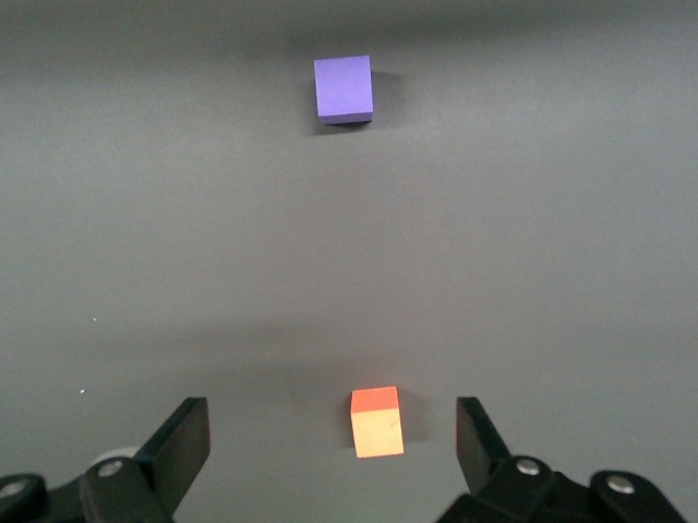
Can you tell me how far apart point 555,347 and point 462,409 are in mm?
478

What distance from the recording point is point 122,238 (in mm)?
556

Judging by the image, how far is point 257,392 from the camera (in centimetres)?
58.6

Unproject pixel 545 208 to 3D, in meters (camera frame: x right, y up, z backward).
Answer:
(0.242, 0.068, -0.525)

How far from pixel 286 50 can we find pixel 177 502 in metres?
0.503

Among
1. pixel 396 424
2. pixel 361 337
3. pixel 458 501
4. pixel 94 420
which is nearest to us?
pixel 458 501

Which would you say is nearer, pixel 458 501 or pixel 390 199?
pixel 458 501

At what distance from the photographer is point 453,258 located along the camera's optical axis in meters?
0.541

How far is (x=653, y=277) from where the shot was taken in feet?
1.753

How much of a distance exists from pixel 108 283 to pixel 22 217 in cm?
14.1

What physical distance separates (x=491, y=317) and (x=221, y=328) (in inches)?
14.16

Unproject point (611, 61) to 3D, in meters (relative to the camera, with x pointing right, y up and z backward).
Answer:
(0.306, 0.238, -0.492)

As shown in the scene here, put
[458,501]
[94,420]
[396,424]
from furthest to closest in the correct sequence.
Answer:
1. [94,420]
2. [396,424]
3. [458,501]

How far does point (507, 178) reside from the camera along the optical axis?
1.708ft

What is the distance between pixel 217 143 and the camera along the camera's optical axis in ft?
1.734

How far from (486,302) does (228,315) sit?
343 mm

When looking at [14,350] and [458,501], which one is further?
[14,350]

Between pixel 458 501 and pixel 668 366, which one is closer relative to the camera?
pixel 458 501

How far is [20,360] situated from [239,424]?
32.5 centimetres

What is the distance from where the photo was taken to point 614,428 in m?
0.572

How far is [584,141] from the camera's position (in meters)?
0.509

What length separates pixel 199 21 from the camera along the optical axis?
1.655ft

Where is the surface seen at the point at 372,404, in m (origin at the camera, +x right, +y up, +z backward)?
(0.026, -0.181, -0.537)
